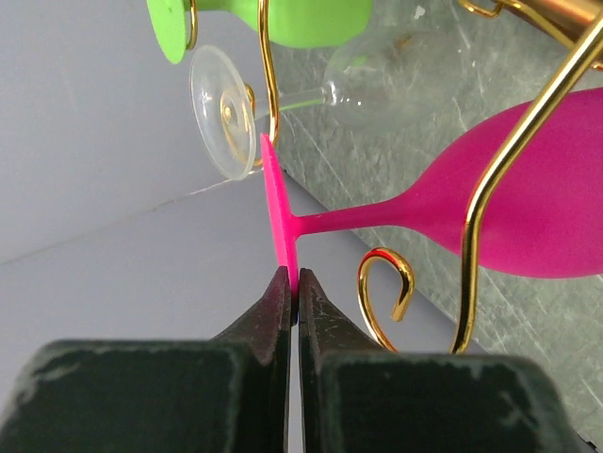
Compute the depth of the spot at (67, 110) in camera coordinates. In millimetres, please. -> approximately 479 mm
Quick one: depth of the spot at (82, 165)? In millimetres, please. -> approximately 531 mm
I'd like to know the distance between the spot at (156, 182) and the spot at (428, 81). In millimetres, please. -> approximately 502 mm
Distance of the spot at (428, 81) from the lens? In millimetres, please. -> approximately 252 mm
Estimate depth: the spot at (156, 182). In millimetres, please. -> approximately 627 mm
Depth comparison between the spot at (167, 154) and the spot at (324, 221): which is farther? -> the spot at (167, 154)
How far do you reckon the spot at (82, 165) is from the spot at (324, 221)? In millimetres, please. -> approximately 515 mm
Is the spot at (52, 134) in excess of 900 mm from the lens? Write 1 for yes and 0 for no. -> 0
